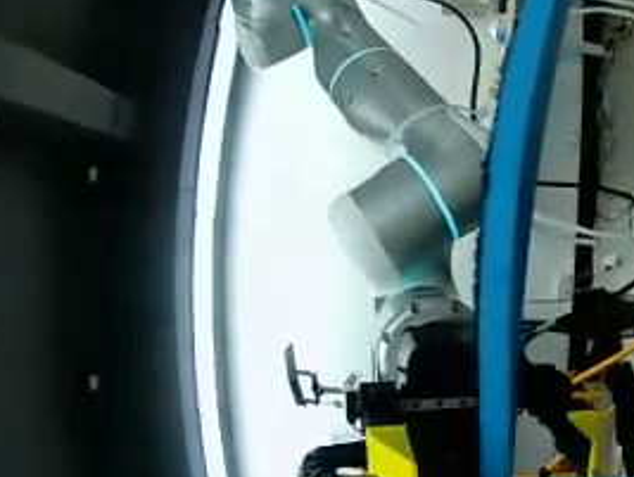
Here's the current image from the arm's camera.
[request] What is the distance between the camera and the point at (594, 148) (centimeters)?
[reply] 293.3 centimeters
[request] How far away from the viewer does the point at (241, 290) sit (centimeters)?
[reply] 327.3 centimeters
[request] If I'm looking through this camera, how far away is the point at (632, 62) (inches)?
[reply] 93.7 inches
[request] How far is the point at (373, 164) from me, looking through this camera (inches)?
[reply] 122.3 inches
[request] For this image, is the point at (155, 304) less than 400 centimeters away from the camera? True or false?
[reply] true
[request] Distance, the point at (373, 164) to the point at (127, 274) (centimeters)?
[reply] 170.4 centimeters
